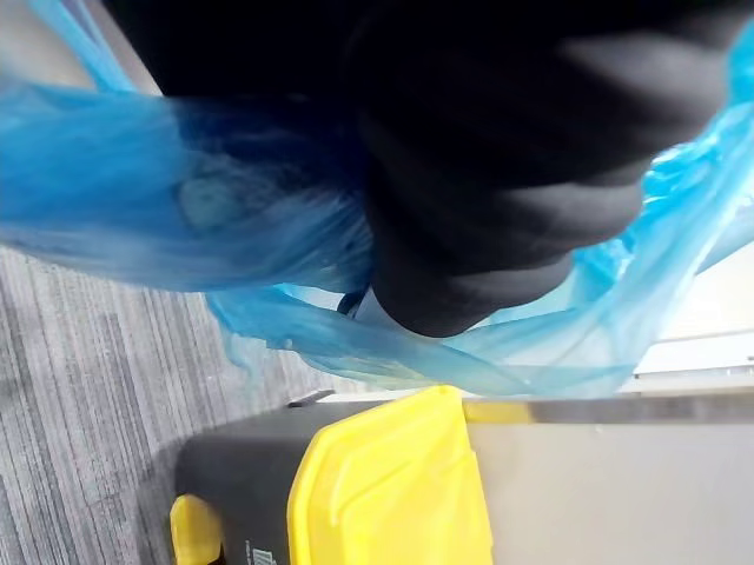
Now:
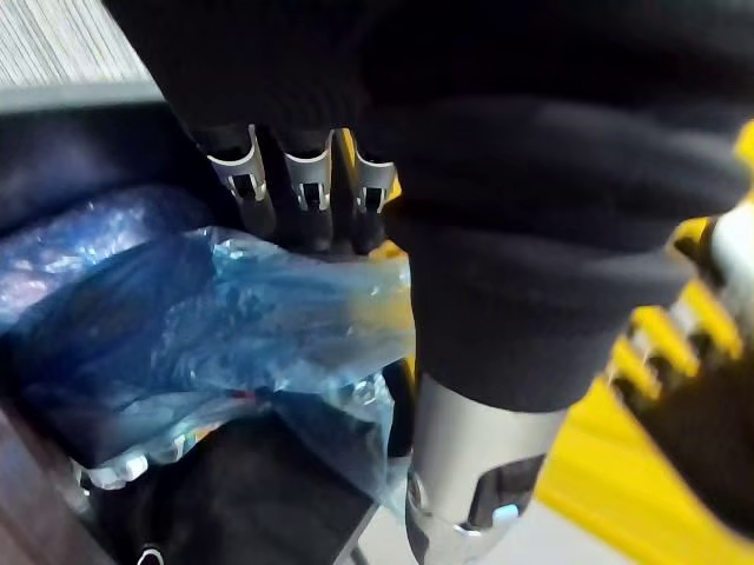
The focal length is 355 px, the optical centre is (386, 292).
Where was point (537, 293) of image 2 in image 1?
moved
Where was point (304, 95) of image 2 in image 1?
moved
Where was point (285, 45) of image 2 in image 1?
moved
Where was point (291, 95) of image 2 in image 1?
moved
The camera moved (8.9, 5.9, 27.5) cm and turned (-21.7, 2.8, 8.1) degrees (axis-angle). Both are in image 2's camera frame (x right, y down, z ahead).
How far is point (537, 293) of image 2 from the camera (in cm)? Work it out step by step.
Same point in image 1: it moved, so can't triangulate
Estimated depth ≈ 5.9 cm
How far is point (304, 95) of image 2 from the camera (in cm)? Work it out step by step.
Same point in image 1: it moved, so can't triangulate
Estimated depth ≈ 6.9 cm
